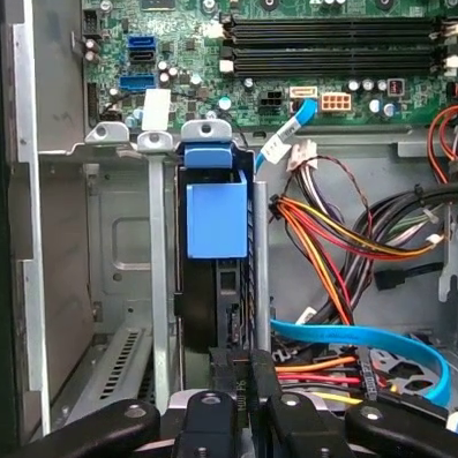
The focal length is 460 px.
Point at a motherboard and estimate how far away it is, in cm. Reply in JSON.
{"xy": [253, 14], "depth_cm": 29.6}
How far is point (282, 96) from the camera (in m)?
0.297
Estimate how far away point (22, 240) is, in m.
0.151
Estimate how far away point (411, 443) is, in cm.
9.1
